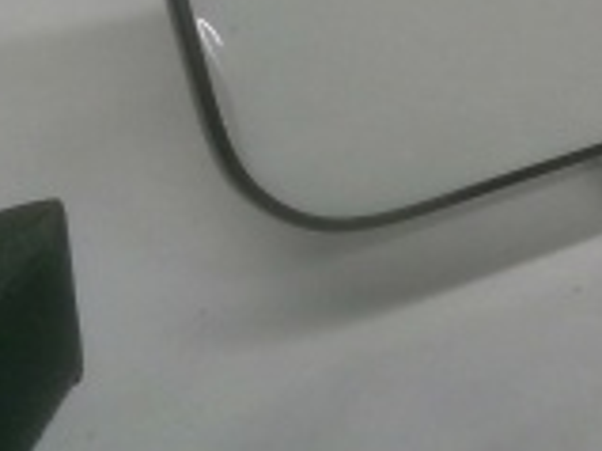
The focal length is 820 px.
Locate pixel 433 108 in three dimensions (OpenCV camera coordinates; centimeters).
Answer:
(3.1, -2.7, 18.9)

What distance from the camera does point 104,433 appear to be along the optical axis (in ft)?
0.599

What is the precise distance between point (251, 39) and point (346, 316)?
2.78 inches

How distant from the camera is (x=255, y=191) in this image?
0.586ft

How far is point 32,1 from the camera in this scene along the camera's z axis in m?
0.309

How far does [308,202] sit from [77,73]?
0.426 ft

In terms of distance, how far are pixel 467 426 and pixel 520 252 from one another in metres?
0.055

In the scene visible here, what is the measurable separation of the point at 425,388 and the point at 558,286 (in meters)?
0.047

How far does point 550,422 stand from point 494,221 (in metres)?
0.062

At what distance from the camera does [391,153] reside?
7.34 inches

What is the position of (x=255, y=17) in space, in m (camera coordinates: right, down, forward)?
(-0.009, -0.045, 0.175)

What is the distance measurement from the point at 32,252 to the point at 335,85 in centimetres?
10.8

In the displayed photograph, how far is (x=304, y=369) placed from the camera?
0.192 metres

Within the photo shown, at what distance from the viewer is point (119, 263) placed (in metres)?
0.218

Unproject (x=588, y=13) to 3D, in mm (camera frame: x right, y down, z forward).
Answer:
(72, -53, 199)

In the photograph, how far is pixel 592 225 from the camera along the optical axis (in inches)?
8.73

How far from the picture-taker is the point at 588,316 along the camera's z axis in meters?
0.200

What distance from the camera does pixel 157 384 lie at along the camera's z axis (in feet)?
0.624
